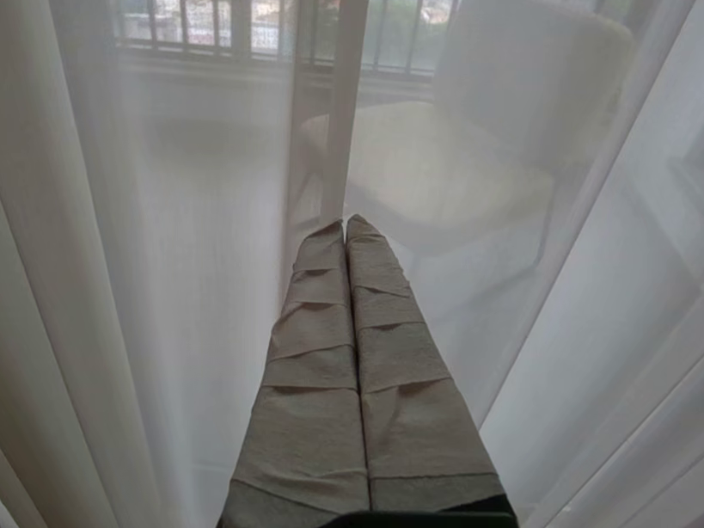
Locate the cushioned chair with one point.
(501, 125)
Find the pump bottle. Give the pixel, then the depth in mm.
I don't see the pump bottle anywhere in the frame.
